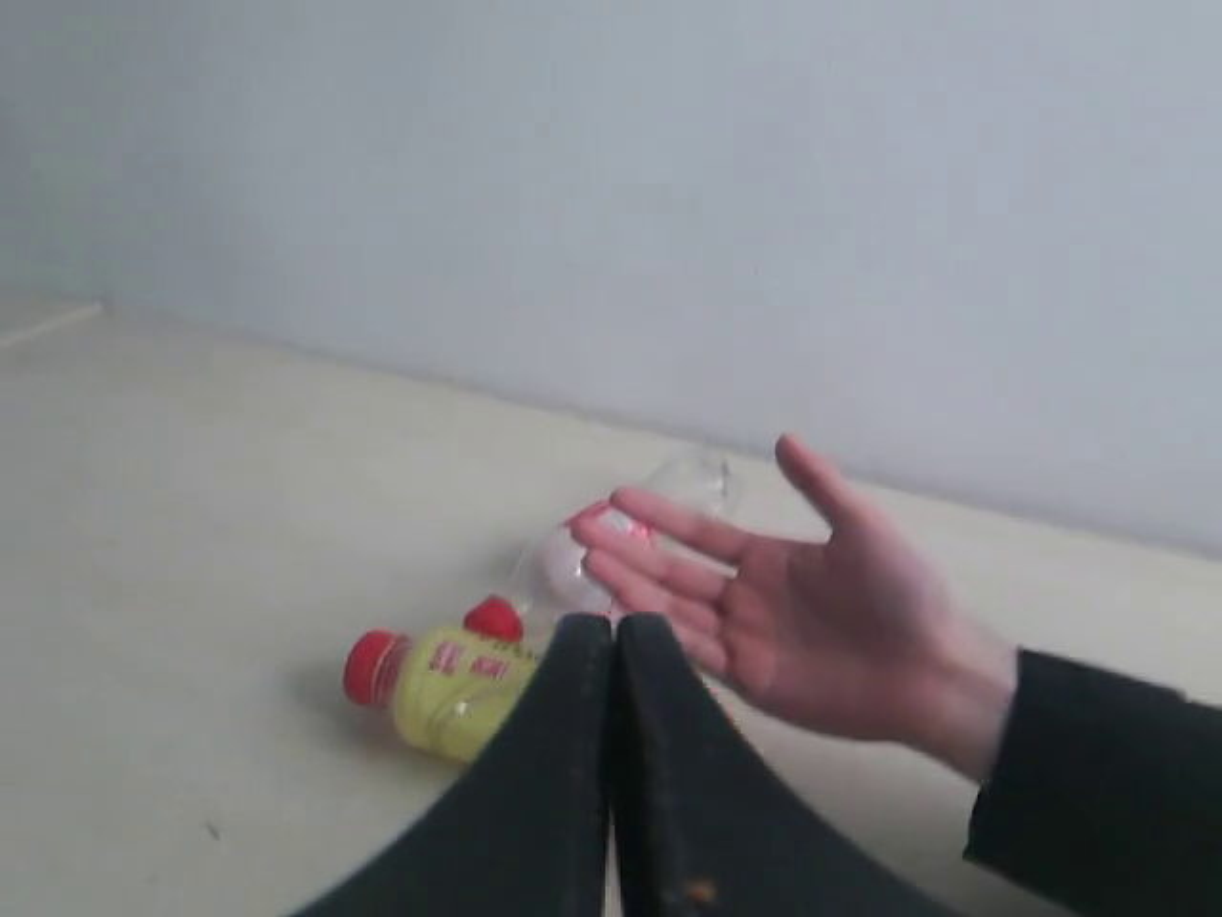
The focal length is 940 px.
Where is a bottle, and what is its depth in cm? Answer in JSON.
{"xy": [451, 682], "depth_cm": 47.0}
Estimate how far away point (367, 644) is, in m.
0.505
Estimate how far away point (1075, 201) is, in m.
0.625
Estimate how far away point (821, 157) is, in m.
0.678
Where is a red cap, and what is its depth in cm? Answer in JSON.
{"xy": [375, 660], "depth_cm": 49.7}
